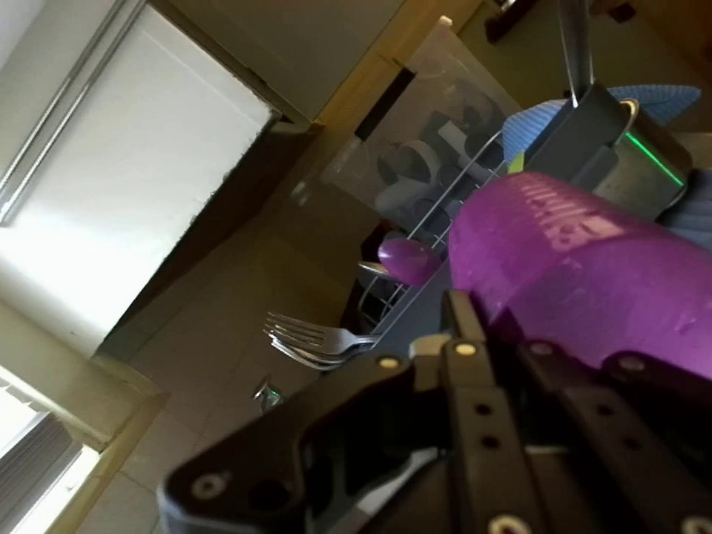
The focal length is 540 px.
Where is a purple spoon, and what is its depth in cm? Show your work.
Pixel: (411, 261)
Opposite edges: (386, 239), (428, 278)
Span in pixels = sqrt((428 - 386)^2 + (278 - 239)^2) = 57 px
Physical span ≈ 4.4 cm
Distance = focal length * physical span / span in pixels = 540 * 4.4 / 57 = 41.7 cm
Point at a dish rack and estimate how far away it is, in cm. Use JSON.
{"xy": [418, 308], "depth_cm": 41.6}
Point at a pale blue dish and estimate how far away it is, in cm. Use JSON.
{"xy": [666, 104], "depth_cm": 53.8}
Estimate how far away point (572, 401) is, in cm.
10.0
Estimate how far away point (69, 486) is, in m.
0.433
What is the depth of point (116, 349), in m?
0.583
